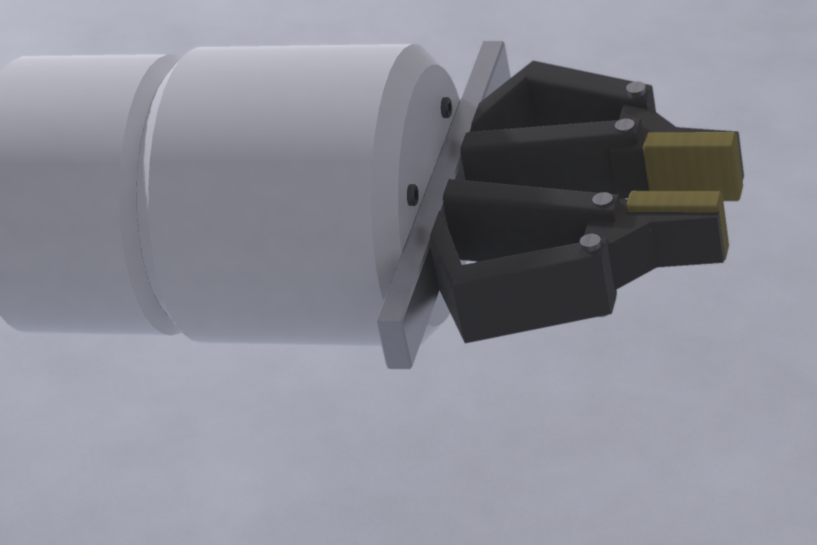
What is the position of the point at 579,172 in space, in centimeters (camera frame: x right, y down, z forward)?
(3.9, -2.3, 63.5)

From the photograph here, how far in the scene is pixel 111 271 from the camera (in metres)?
0.631

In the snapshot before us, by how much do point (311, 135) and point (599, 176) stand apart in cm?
7.0

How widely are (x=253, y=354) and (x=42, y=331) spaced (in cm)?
21.9

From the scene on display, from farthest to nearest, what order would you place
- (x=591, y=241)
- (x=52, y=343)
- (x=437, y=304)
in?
(x=52, y=343), (x=437, y=304), (x=591, y=241)

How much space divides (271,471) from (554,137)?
0.744 ft

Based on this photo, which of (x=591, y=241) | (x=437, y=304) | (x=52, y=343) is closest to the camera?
(x=591, y=241)

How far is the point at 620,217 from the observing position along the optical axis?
60.8cm

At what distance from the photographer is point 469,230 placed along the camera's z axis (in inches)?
24.55

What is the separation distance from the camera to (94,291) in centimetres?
63.6

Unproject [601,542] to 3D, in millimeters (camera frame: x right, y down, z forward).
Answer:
(56, 79, 800)

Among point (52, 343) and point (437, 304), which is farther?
point (52, 343)

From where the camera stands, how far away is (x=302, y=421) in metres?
0.846

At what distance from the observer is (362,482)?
2.694 feet

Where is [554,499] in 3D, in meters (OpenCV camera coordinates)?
(0.043, 0.067, 0.816)

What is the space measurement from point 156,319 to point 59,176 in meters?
0.042

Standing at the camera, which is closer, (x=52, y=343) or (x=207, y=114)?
(x=207, y=114)

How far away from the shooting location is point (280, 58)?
631 millimetres

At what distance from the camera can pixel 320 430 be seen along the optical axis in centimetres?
84.2

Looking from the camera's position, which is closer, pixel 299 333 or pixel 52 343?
pixel 299 333

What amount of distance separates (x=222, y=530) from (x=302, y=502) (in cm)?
2.6

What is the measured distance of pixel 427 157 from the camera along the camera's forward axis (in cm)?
63.0
